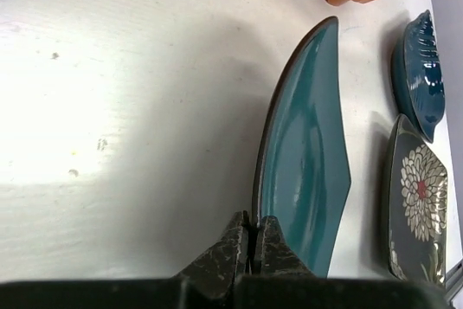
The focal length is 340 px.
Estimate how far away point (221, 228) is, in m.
0.222
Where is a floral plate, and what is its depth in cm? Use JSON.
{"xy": [420, 198], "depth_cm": 46.4}
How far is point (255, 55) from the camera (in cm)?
26.1
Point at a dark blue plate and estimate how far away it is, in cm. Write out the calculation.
Pixel: (420, 73)
Opposite edges: (408, 24), (426, 140)
Apparent size = sqrt((426 - 408)^2 + (140 - 24)^2) = 117 px
Physical size: about 15.5 cm
Distance from the camera = focal length * physical size / apparent size = 340 * 15.5 / 117 = 45.0 cm
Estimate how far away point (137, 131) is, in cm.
18.5
